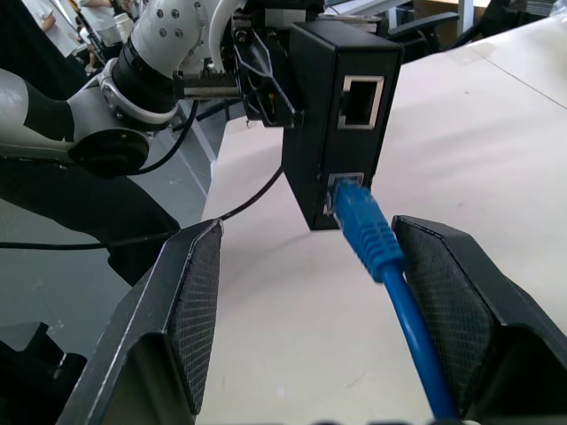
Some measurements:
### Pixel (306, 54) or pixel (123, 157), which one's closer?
Pixel (306, 54)

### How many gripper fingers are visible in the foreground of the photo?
There are two gripper fingers visible in the foreground.

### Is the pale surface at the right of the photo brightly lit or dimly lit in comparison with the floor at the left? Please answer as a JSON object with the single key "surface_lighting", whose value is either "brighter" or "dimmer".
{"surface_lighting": "brighter"}

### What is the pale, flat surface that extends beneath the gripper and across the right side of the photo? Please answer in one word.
Table

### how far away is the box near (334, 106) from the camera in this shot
10.0 cm

